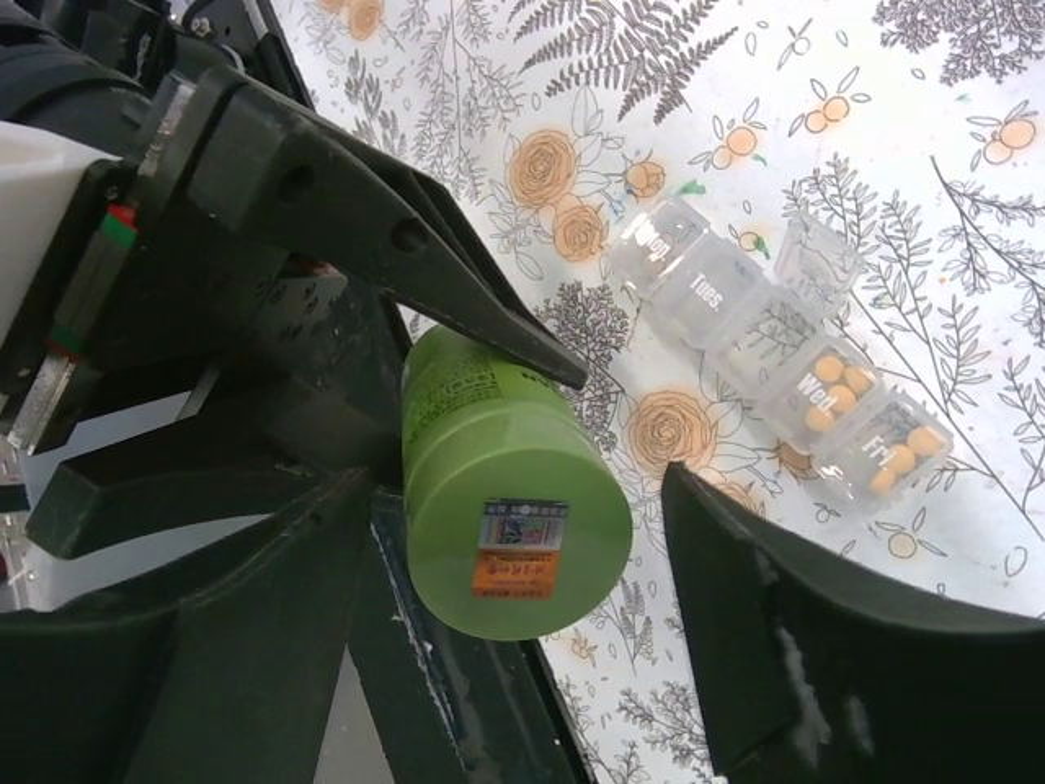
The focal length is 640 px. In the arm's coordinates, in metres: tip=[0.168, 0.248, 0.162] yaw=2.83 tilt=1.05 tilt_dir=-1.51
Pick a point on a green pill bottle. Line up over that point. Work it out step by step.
Green pill bottle: pixel (516, 507)
Spot straight below the gripper: (517, 481)
Error right in the image ≈ 0.009 m
Error up in the image ≈ -0.004 m
Image right, in the arm's axes = (cos(yaw), sin(yaw)) = (cos(2.83), sin(2.83)) = (-0.952, 0.307)
Image up, in the arm's axes = (-sin(yaw), cos(yaw)) = (-0.307, -0.952)
Move = error right × image right + error up × image up = 0.009 × (-0.952, 0.307) + (-0.004) × (-0.307, -0.952) = (-0.007, 0.007) m
Target = tip + move = (0.168, 0.248) + (-0.007, 0.007) = (0.161, 0.255) m
Length of the move = √((-0.007)² + 0.007²) = 0.010 m
Lined up before moving (within 0.02 m)? 0.010 < 0.02, so yes
